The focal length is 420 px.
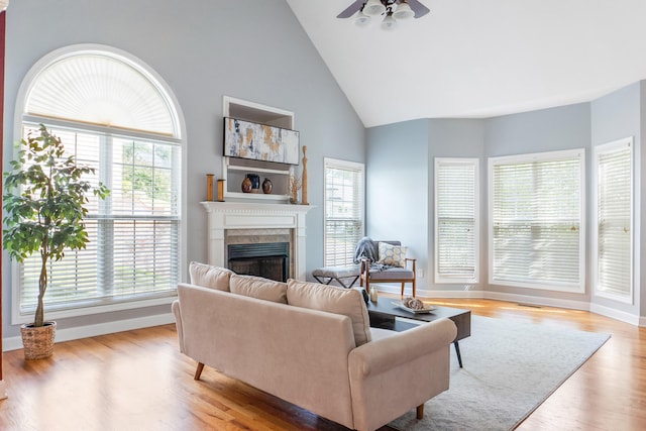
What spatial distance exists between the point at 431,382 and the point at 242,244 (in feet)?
11.7

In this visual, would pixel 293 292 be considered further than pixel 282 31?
No

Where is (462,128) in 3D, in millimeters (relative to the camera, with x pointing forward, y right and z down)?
(6746, 2229, -1384)

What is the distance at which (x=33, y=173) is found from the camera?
142 inches

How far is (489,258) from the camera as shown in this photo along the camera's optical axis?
6.65 metres

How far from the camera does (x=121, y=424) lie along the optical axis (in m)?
2.47

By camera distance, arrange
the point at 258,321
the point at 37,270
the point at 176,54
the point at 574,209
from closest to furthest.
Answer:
the point at 258,321 → the point at 37,270 → the point at 176,54 → the point at 574,209

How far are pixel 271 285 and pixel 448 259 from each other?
4.72 meters

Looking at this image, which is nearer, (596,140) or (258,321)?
(258,321)

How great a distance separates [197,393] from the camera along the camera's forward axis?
291 cm

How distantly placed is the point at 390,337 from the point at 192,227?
3.44 m

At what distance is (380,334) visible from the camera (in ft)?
9.45

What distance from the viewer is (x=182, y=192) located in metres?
4.98

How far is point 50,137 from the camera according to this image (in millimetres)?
3717

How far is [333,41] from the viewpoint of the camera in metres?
6.34

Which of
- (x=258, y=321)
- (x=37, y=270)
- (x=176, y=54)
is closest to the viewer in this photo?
(x=258, y=321)

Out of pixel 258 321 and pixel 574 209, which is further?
pixel 574 209

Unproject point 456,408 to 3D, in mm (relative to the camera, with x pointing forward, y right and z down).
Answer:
(2725, 861, 1241)

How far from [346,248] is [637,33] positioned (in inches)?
186

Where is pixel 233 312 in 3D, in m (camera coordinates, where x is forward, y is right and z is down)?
(2.67, -0.56, 0.61)

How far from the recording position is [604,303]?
5520 mm

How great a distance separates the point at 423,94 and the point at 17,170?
5182 millimetres

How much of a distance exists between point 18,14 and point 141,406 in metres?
3.60
